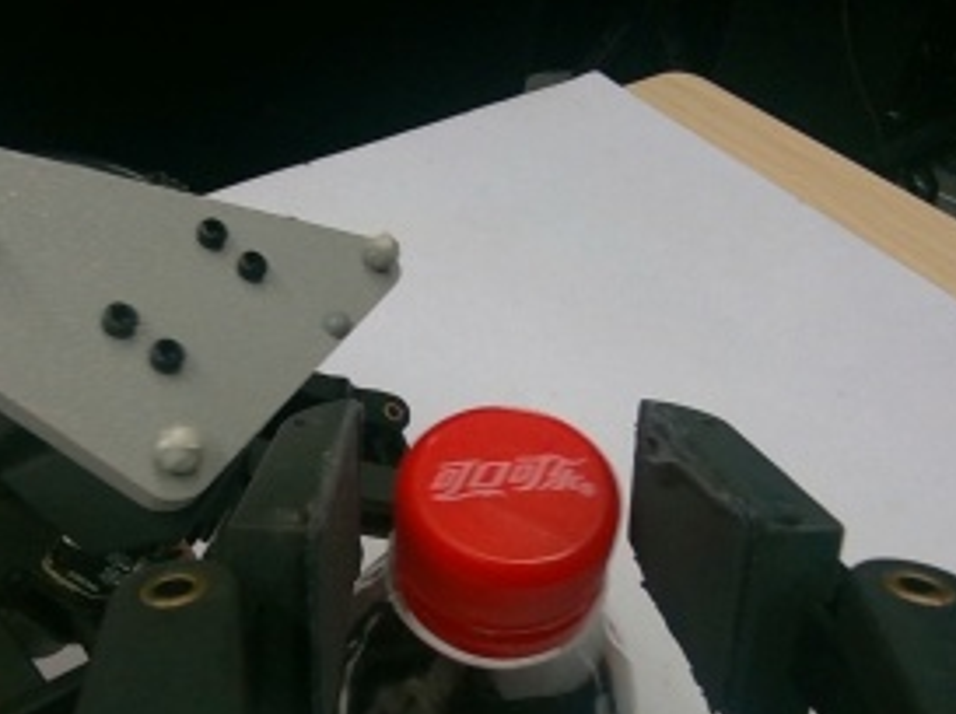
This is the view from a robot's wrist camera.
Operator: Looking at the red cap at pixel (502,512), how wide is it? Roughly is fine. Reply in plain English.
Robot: The red cap at pixel (502,512) is roughly 1 in across.
